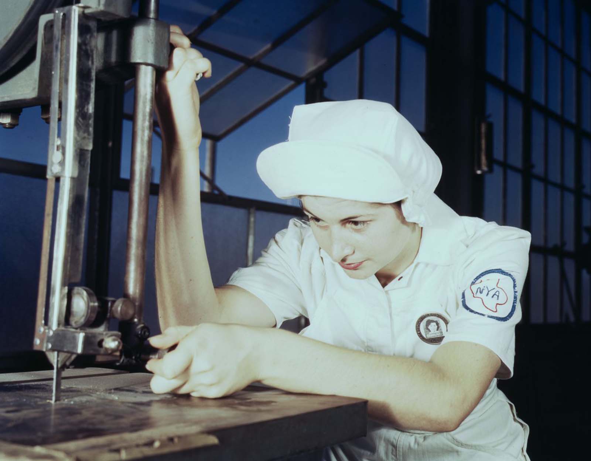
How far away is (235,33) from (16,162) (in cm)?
110

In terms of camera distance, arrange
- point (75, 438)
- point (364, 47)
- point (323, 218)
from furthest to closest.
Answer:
point (364, 47) → point (323, 218) → point (75, 438)

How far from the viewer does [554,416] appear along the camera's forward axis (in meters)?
4.16

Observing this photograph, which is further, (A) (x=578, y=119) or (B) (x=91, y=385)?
(A) (x=578, y=119)

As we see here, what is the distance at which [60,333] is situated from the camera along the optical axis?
716 millimetres

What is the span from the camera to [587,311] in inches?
256

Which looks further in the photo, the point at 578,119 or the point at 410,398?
the point at 578,119

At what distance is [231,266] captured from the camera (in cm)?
274

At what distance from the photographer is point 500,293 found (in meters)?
1.07

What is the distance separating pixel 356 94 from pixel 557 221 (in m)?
3.31

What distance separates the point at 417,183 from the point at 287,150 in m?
0.23

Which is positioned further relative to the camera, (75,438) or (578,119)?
(578,119)

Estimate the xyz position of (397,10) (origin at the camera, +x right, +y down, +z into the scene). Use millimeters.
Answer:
(624, -1342, 3975)

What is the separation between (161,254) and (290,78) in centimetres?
206

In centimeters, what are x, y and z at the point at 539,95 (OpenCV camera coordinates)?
(225, -125, 599)

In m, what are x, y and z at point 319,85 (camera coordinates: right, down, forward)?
(0.12, -0.72, 3.23)

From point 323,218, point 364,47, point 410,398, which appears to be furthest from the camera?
point 364,47

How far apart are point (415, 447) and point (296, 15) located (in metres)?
2.18

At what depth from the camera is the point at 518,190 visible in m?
5.51

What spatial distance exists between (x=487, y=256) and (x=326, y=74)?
2398mm

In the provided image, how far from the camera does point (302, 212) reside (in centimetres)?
315

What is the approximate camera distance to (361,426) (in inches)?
32.2

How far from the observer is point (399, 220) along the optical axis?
1151 millimetres
